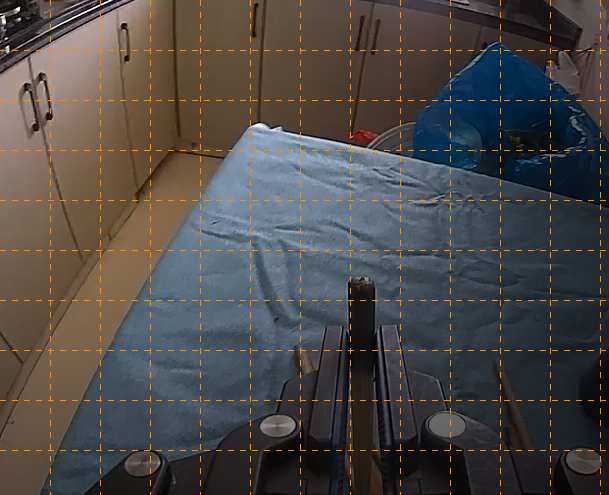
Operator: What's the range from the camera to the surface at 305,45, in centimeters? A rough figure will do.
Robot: 143 centimeters
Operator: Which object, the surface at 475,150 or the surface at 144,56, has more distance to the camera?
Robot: The surface at 144,56
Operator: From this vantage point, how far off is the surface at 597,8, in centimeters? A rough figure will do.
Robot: 101 centimeters
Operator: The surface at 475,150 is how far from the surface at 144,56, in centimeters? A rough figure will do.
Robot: 113 centimeters
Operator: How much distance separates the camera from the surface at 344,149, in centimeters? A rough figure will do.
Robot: 62 centimeters
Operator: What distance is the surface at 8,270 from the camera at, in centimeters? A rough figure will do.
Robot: 92 centimeters
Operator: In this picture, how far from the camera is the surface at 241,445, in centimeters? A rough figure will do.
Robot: 7 centimeters
